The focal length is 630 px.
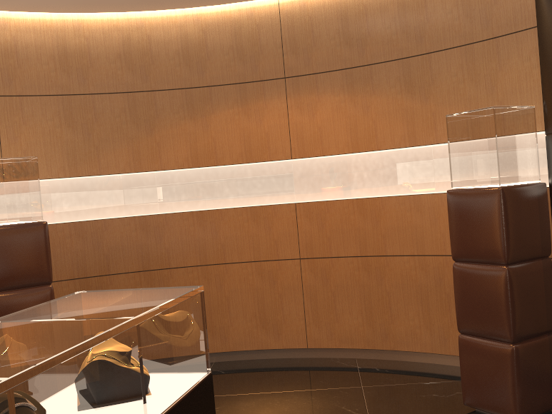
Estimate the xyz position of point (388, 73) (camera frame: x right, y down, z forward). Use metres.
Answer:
(0.96, -1.14, 5.38)

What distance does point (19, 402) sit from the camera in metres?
1.52

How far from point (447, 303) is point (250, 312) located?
71.4 inches

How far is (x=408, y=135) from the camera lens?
5.32 meters

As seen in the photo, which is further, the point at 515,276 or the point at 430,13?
the point at 430,13

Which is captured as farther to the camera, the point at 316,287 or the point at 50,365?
the point at 316,287

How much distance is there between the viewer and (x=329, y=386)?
5.04m

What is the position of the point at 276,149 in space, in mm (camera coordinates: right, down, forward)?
(0, -530, 5828)

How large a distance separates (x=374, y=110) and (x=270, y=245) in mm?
1554

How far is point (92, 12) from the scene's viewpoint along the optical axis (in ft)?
18.6

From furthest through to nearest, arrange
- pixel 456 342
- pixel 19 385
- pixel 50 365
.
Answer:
1. pixel 456 342
2. pixel 50 365
3. pixel 19 385

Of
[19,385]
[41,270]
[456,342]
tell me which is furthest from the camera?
[456,342]

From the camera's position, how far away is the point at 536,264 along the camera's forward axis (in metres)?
4.04

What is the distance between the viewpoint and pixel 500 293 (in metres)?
3.94

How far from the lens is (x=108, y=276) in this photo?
19.2ft

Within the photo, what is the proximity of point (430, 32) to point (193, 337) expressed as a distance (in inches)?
141

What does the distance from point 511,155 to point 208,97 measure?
9.63ft

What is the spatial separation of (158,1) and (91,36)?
0.75 m

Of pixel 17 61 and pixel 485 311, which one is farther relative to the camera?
pixel 17 61

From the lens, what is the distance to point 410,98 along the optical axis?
17.3 ft

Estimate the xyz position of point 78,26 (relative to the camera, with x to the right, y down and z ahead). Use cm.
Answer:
(-179, -164, 574)

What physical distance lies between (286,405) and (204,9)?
11.8 feet

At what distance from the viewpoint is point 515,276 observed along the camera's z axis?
12.8ft
